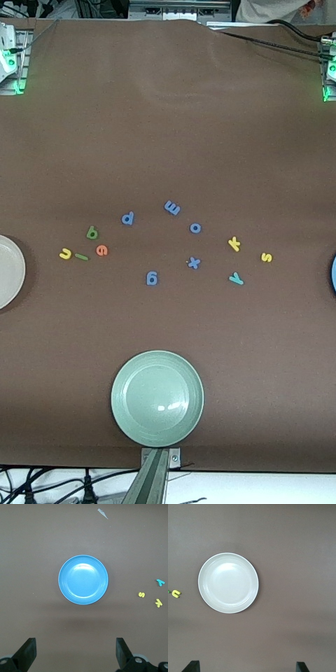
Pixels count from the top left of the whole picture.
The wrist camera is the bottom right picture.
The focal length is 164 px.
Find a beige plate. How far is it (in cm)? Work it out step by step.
Position in the image: (228, 582)
Opposite edges: (198, 583), (258, 583)
Size in pixels = 258 − 198 = 60 px
Actual size ≈ 20.0 cm
Depth = focal length × actual size / size in pixels = 164 × 20.0 / 60 = 54.7 cm
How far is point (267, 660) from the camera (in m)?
0.622
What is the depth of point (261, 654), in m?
0.617
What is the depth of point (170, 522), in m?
0.521
